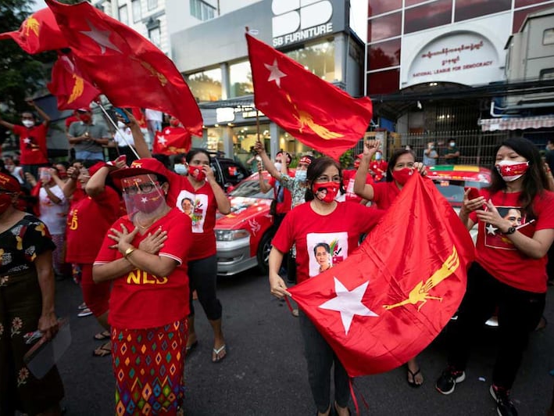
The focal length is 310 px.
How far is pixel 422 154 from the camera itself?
12685mm

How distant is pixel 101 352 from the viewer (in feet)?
11.4

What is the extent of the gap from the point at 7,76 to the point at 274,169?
14.5 m

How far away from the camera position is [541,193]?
2.39 metres

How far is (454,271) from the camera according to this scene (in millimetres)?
2241

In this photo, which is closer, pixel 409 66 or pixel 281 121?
pixel 281 121

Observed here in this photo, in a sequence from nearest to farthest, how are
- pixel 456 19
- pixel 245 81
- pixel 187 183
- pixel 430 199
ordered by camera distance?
pixel 430 199 < pixel 187 183 < pixel 456 19 < pixel 245 81

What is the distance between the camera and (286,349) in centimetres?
348

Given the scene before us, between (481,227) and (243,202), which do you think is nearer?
(481,227)

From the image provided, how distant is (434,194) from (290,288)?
1345 millimetres

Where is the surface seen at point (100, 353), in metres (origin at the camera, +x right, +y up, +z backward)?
(-2.00, -1.64, -3.48)

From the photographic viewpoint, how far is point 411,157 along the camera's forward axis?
3100 mm

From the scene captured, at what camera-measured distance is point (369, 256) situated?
2124 mm

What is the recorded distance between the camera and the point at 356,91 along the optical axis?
2054 cm

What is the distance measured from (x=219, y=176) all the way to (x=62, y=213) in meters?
4.92

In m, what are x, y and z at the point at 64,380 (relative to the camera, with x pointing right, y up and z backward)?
(-2.15, -1.74, -3.09)

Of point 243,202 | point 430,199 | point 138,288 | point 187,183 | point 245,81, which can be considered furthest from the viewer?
point 245,81

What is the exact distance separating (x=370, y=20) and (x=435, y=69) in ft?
17.3

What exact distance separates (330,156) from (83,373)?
3380mm

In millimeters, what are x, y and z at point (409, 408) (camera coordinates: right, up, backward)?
(1116, -1696, -2652)

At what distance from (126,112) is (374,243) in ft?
8.57

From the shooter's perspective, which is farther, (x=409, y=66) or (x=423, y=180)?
(x=409, y=66)

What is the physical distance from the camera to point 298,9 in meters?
17.9
